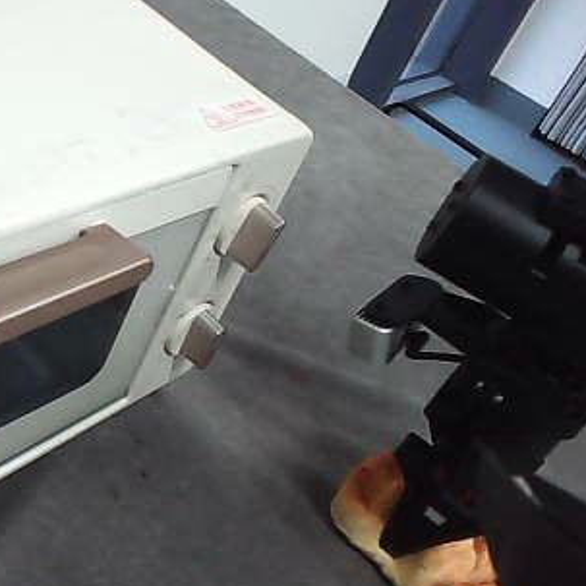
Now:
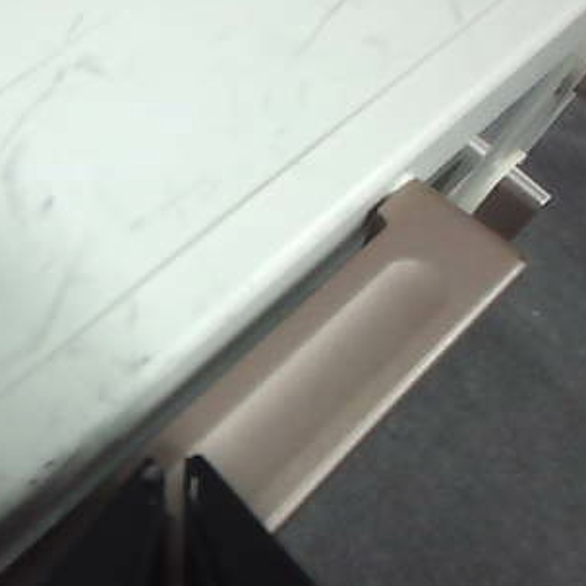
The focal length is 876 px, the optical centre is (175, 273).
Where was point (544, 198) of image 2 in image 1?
[219, 331]
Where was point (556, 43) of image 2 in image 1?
[185, 186]
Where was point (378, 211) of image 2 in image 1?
[85, 230]
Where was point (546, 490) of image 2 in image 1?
[226, 552]
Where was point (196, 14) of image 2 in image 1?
[6, 130]
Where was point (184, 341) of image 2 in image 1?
out of view
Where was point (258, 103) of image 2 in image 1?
[29, 165]
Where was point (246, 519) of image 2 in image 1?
on the gripper
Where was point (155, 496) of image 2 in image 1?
on the gripper
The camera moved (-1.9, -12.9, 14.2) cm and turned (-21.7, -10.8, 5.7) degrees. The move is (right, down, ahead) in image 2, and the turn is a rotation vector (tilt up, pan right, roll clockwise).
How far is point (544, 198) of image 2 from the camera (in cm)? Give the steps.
Match in image 1: (219, 331)
Lens distortion: small
With the camera's turn undone = (219, 331) rotated by (21.7, 10.8, -5.7) degrees = (385, -28)
Parallax in y = -28 - 198 = -226 px
Pixels from centre = -28 - 273 = -301 px
Depth = (focal length * move down - pixels from centre * move ahead) / parallax = (876 * (-12.9) - (-301) * 14.2) / (-226) = (-11300.4 - (-4274.2)) / (-226) = -7026.2 / (-226) = 31.1 cm
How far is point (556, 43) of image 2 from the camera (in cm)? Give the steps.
Match in image 1: (185, 186)
Lens distortion: small
With the camera's turn undone = (185, 186) rotated by (21.7, 10.8, -5.7) degrees = (338, -197)
Parallax in y = -197 - 43 = -240 px
Pixels from centre = -197 - 273 = -470 px
Depth = (focal length * move down - pixels from centre * move ahead) / parallax = (876 * (-12.9) - (-470) * 14.2) / (-240) = (-11300.4 - (-6674)) / (-240) = -4626.4 / (-240) = 19.3 cm
